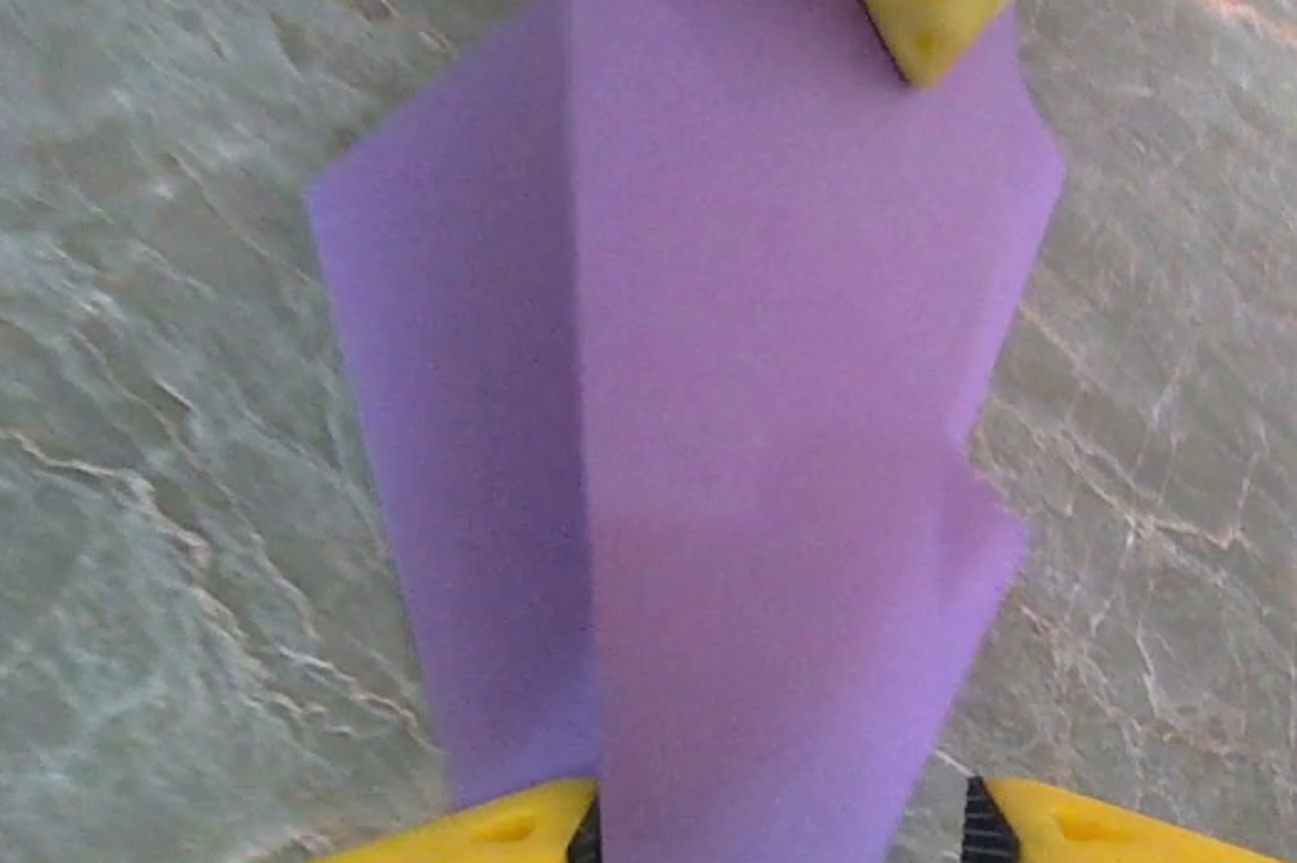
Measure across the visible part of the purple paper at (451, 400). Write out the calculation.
Actual size ≈ 2.5 cm
Edges: (360, 405), (576, 394)
Size in pixels = sqrt((576 - 360)^2 + (405 - 394)^2) = 216 px
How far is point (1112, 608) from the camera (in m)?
0.151
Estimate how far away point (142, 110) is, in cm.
12.0
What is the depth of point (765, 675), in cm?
11.6
